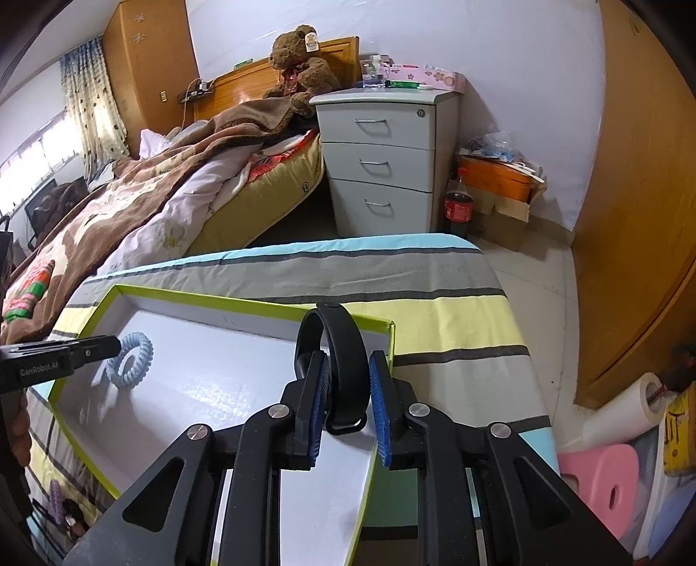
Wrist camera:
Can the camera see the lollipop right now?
no
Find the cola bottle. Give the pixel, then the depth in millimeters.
(459, 205), 820 mm
